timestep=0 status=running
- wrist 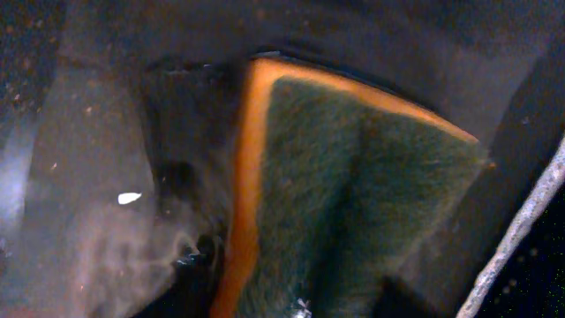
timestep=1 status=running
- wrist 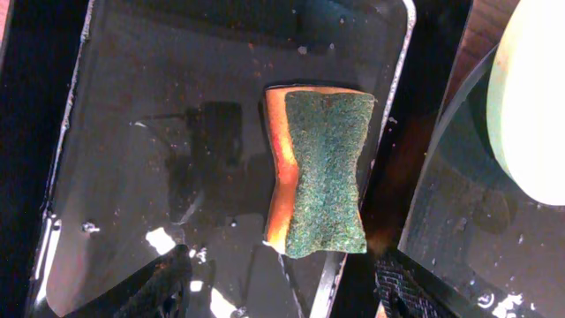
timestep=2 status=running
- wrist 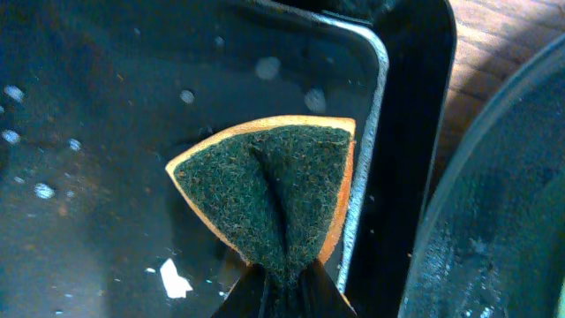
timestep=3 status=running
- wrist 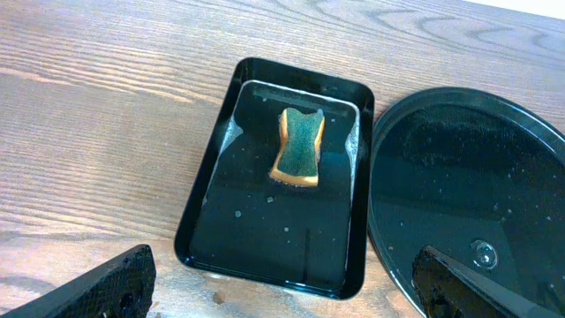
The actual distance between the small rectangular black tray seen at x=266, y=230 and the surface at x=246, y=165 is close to 3.2 inches.
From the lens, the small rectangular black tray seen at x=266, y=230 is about 12.6 inches away.
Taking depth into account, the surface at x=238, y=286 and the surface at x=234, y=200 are 3.6 inches apart.
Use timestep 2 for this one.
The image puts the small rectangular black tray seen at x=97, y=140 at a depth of 4.8 inches.
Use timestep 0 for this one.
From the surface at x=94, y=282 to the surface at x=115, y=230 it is 0.7 inches.
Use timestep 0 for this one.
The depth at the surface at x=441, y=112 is 3.6 inches.
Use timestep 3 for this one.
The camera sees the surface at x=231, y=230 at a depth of 12.4 inches.
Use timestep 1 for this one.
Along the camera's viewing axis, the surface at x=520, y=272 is 9.0 inches out.
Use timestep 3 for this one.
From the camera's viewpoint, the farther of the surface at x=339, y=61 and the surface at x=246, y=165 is the surface at x=339, y=61.
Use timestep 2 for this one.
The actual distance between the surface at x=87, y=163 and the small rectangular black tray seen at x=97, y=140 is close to 0.4 inches.
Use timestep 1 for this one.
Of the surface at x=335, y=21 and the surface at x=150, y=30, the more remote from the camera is the surface at x=335, y=21.
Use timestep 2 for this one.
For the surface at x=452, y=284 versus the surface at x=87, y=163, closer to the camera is the surface at x=87, y=163.
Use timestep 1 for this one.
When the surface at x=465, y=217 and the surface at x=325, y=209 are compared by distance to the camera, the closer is the surface at x=325, y=209.
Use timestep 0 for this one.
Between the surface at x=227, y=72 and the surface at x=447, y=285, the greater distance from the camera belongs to the surface at x=447, y=285.
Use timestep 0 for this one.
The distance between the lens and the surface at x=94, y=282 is 3.7 inches.
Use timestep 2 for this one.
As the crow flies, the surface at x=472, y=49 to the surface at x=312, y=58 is 3.5 inches.
